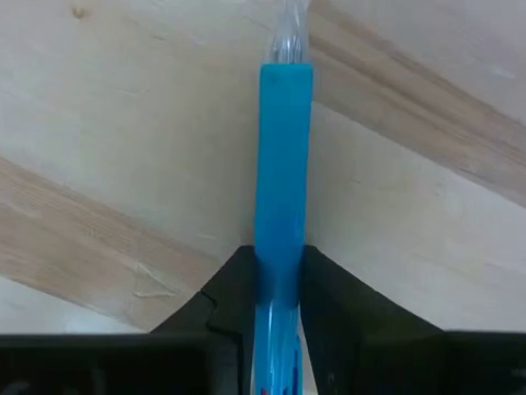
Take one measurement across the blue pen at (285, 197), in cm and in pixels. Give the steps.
Real size ≈ 1.2 cm
Edge pixels: (255, 196), (306, 198)
Size in pixels = √((306 − 255)² + (198 − 196)²) = 51 px
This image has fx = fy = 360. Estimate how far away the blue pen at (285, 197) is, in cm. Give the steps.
Depth = focal length × real size / size in pixels = 360 × 1.2 / 51 = 8.5 cm
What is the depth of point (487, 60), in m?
0.09
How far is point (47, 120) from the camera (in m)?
0.09
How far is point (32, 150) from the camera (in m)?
0.09
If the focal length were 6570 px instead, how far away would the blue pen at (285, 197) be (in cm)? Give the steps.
Depth = focal length × real size / size in pixels = 6570 × 1.2 / 51 = 154.6 cm
